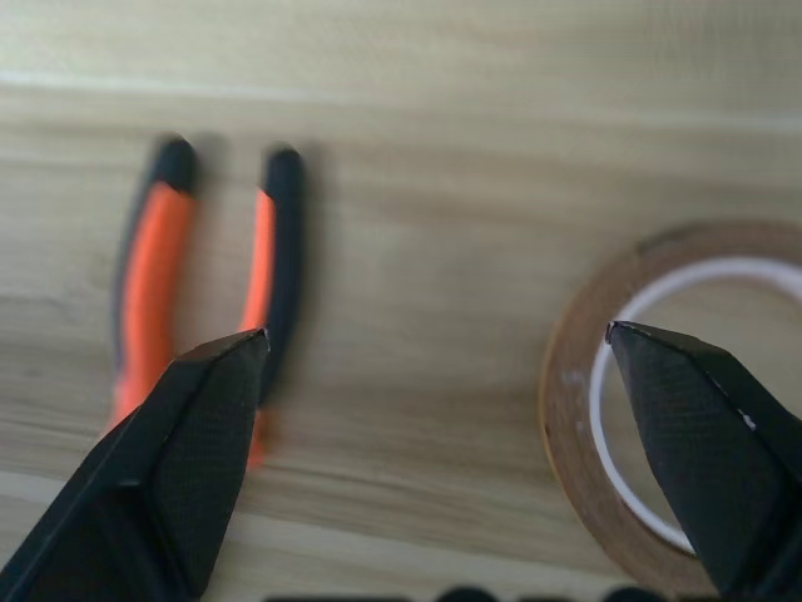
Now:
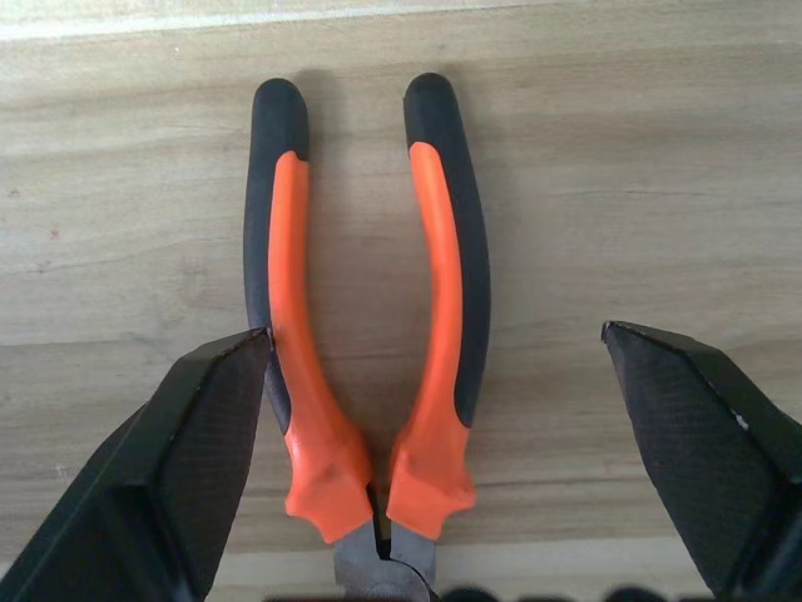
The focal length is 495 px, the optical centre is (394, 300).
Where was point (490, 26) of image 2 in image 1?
[349, 117]
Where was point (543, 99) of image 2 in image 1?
[380, 174]
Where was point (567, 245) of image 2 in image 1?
[379, 285]
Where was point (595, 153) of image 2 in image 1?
[414, 219]
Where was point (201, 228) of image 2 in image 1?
[113, 229]
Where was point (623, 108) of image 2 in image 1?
[440, 189]
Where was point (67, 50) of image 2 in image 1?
[55, 95]
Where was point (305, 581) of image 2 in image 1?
hidden
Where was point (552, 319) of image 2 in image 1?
[359, 342]
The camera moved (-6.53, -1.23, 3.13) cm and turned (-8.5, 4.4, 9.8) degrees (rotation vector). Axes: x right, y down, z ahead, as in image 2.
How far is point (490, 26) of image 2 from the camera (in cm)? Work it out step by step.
In image 1: (349, 117)
Lens distortion: small
With the camera's turn undone = (349, 117) rotated by (8.5, -4.4, -9.8) degrees = (266, 40)
Parallax in x = 266 - 490 = -224 px
Pixels from centre = 266 - 394 = -128 px
Depth = (focal length * move right - pixels from centre * move ahead) / parallax = (495 * (-6.53) - (-128) * 3.13) / (-224) = (-3232.35 - (-400.64)) / (-224) = -2831.71 / (-224) = 12.6 cm
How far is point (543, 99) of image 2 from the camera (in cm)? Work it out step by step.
In image 1: (380, 174)
Lens distortion: small
With the camera's turn undone = (380, 174) rotated by (8.5, -4.4, -9.8) degrees = (311, 99)
Parallax in x = 311 - 543 = -232 px
Pixels from centre = 311 - 394 = -83 px
Depth = (focal length * move right - pixels from centre * move ahead) / parallax = (495 * (-6.53) - (-83) * 3.13) / (-232) = (-3232.35 - (-259.79)) / (-232) = -2972.56 / (-232) = 12.8 cm
